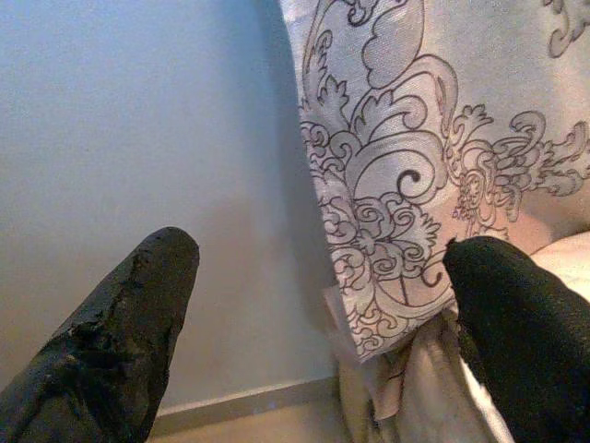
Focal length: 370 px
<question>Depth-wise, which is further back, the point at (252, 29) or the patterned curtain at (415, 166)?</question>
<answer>point at (252, 29)</answer>
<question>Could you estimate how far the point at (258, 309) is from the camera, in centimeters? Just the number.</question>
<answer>62</answer>
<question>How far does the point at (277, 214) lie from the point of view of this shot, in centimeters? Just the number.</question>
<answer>50</answer>
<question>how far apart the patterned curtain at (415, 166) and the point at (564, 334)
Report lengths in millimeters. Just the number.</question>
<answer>200</answer>
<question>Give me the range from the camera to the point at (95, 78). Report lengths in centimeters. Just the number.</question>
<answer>36</answer>
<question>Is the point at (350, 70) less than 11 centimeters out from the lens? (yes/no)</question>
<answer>no</answer>
